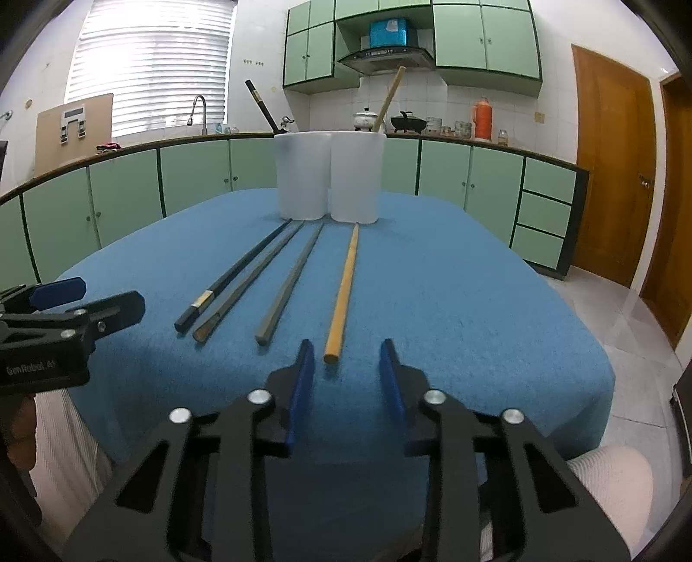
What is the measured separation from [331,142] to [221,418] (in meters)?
0.329

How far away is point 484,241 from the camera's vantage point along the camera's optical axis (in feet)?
1.031

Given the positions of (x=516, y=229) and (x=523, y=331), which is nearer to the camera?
(x=523, y=331)

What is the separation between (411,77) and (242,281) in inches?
101.28

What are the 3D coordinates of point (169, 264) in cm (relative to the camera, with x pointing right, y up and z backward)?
(-17.9, 1.9, -22.3)

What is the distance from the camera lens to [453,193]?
1.636m

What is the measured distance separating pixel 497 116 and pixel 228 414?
243.7 centimetres

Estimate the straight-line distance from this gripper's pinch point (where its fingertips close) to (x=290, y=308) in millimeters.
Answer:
59

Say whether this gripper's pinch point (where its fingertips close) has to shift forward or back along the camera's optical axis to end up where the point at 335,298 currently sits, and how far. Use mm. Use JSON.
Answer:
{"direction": "forward", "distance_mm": 50}

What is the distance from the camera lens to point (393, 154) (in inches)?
69.38

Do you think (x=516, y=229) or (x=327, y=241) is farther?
(x=516, y=229)

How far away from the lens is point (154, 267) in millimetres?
215

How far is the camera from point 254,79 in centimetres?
181.4

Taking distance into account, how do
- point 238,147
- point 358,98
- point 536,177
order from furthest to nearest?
point 358,98 > point 238,147 > point 536,177

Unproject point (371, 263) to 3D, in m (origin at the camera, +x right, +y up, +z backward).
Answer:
(0.021, 0.017, -0.232)

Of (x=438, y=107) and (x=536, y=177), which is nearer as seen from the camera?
(x=536, y=177)

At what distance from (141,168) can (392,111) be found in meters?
2.104

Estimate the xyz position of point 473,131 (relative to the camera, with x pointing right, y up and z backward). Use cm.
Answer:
(87.5, 106.7, -148.5)

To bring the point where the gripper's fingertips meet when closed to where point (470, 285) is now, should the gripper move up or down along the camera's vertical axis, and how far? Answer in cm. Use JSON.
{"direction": "up", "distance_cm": 3.5}

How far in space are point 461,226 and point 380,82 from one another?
97.05 inches

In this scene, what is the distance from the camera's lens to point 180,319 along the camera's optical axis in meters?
0.140

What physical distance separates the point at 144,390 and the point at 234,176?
5.732ft

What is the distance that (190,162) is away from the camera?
1237 millimetres

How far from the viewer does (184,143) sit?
1.156m

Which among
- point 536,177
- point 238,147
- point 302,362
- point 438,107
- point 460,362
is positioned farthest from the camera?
point 438,107

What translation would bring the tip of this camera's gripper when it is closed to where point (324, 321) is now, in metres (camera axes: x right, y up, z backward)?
(-0.015, 0.014, -0.028)

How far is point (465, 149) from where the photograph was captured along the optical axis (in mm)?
1461
